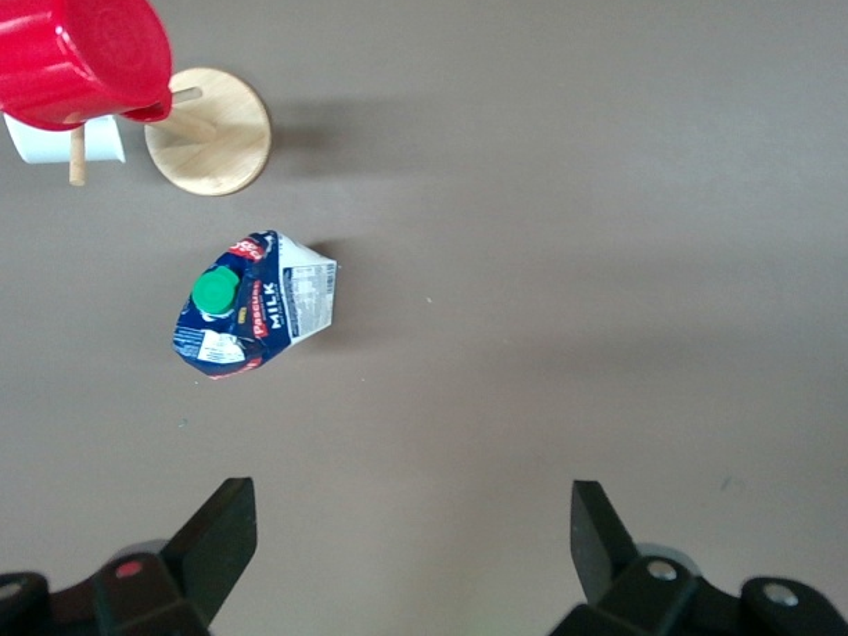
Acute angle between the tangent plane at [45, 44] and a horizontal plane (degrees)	28°
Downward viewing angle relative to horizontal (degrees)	79°
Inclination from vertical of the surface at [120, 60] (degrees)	20°
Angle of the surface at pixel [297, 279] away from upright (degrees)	19°
